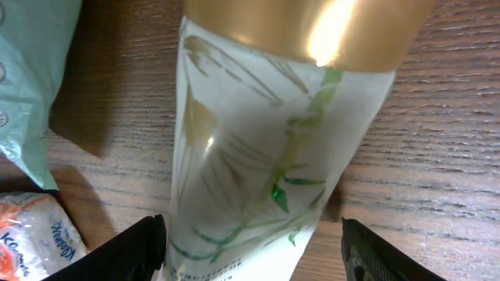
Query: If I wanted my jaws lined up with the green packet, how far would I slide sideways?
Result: 6.7 centimetres to the left
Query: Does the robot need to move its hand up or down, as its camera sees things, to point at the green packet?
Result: up
